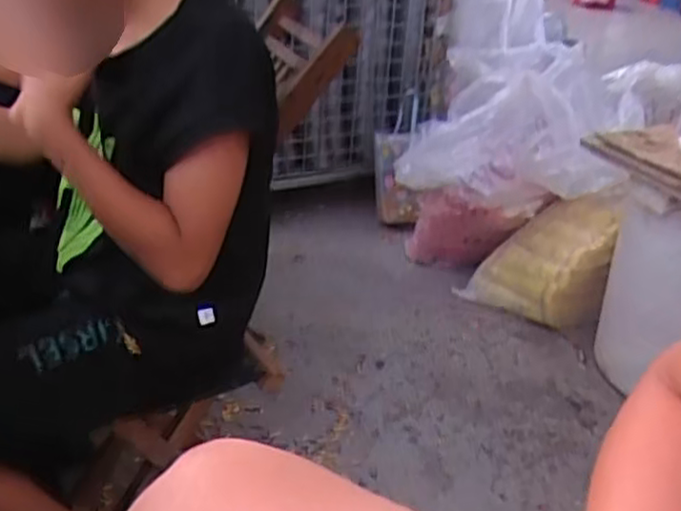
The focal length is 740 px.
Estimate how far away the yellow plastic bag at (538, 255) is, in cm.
159.8
